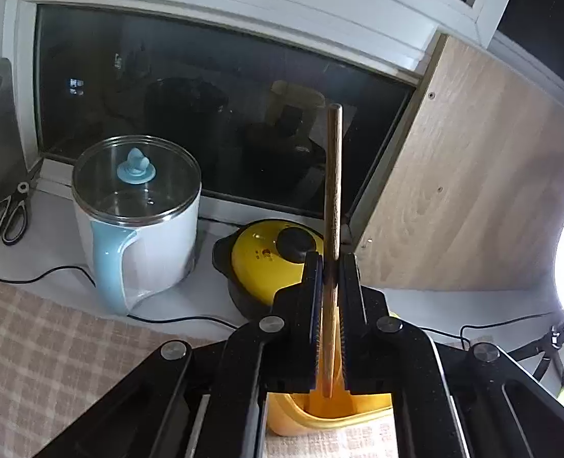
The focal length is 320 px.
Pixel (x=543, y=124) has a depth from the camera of thirty-five centimetres.
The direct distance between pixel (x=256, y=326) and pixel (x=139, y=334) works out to thirty-four centimetres.
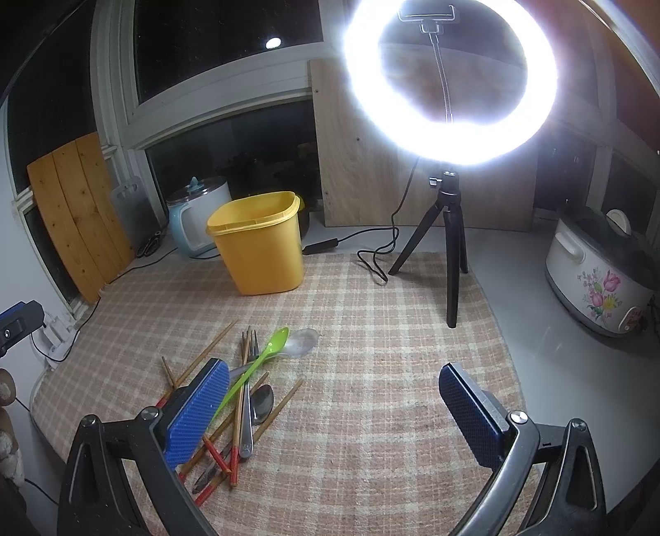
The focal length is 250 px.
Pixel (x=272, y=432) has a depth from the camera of twenty-four centimetres.
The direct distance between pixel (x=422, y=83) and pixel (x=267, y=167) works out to forty-six centimetres.
